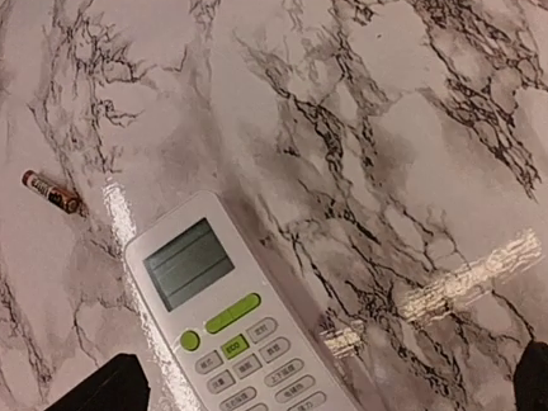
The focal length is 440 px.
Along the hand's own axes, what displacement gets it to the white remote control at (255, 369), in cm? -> The TCP reaches the white remote control at (255, 369) after a tool-frame translation of 3.0 cm to the left, 6.0 cm down and 4.6 cm forward.
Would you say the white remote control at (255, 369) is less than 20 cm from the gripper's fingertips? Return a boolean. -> True
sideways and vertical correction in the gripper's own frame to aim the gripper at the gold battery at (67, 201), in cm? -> The in-plane displacement from the gripper axis to the gold battery at (67, 201) amounts to 13.8 cm to the left and 2.3 cm down.
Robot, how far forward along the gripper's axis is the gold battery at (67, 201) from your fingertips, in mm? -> The along-axis distance from the fingertips to the gold battery at (67, 201) works out to 113 mm.
